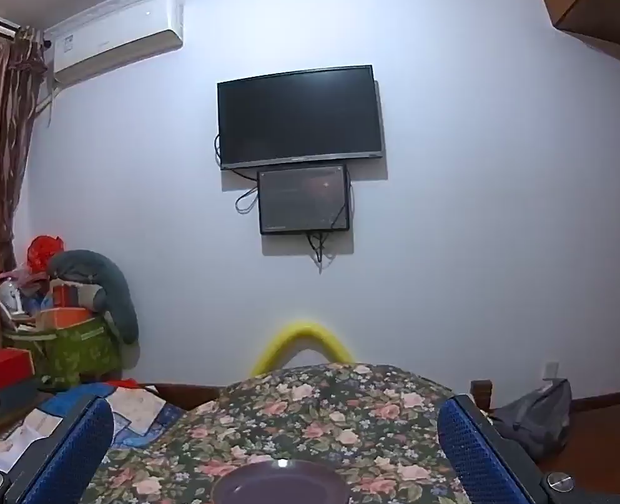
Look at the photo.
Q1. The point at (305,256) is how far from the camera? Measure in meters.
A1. 1.742 m

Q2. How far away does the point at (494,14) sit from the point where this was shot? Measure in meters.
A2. 1.561 m

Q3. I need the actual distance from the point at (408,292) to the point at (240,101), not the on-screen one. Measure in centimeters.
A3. 115.6 cm

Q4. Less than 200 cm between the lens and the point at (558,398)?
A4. Yes

